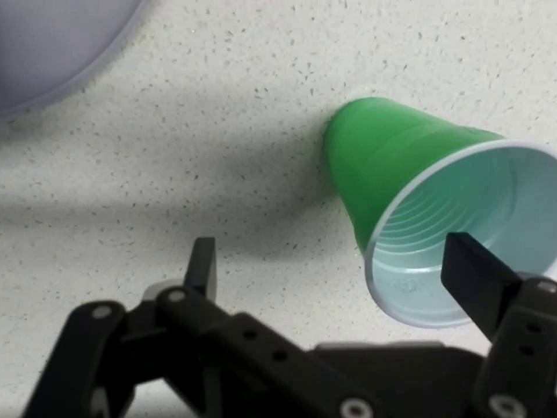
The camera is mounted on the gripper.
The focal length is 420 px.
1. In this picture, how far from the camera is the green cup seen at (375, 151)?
199 mm.
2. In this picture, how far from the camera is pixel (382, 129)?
210 mm.
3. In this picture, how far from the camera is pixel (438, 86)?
270 mm.
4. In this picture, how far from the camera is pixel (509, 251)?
214 mm.
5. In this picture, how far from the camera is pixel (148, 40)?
220 mm.
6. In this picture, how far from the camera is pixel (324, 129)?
268 mm.
